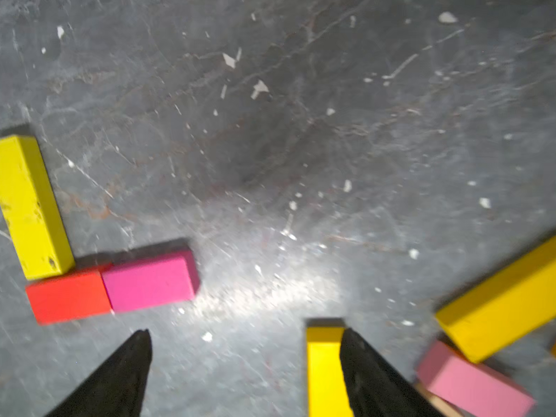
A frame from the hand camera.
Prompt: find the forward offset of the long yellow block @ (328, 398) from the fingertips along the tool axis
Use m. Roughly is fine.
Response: 0.03 m

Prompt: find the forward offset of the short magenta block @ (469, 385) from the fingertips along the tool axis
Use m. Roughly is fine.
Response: 0.03 m

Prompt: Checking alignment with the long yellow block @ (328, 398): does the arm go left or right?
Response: Right

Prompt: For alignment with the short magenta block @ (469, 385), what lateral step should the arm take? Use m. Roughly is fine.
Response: Right 0.14 m

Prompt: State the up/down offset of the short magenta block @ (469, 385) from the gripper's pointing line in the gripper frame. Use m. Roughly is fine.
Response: Down 0.08 m

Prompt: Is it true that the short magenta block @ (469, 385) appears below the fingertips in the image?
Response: Yes

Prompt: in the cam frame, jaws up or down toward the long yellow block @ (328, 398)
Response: Down

